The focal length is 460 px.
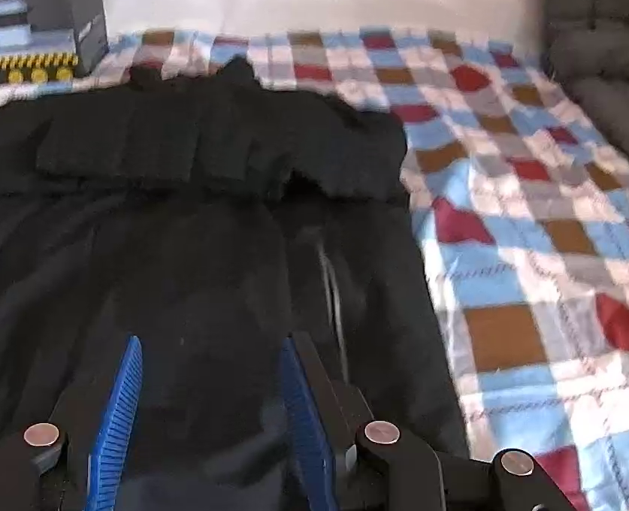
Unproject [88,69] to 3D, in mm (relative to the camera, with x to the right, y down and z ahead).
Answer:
(-397, -340, 720)

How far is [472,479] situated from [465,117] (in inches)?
28.30

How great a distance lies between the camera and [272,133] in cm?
43.7

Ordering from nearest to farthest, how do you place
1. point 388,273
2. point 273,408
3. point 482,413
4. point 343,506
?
point 343,506, point 273,408, point 482,413, point 388,273

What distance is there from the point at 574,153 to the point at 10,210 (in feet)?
2.559

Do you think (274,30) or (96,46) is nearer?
(96,46)

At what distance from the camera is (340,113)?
1.674 feet

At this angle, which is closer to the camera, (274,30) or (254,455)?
(254,455)

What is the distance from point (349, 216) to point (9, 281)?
11.65 inches

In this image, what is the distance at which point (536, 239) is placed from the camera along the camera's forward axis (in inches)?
18.99

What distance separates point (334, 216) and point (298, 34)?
625 mm

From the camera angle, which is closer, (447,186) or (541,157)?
(447,186)

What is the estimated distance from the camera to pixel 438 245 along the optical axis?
45.1 cm

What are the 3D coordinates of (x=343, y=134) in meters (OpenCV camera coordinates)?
(0.033, -0.121, 0.464)

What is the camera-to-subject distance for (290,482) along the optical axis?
0.220 m

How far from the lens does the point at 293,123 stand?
0.456 metres

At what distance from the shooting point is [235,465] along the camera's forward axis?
0.727 ft

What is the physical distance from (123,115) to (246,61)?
266 millimetres

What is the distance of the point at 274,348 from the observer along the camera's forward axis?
293 millimetres

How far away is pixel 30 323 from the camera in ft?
0.913

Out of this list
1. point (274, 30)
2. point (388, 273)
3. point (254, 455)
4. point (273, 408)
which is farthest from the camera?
point (274, 30)

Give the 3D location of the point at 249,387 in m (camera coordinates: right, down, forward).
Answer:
(-0.036, 0.079, 0.269)

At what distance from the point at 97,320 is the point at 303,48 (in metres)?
0.733
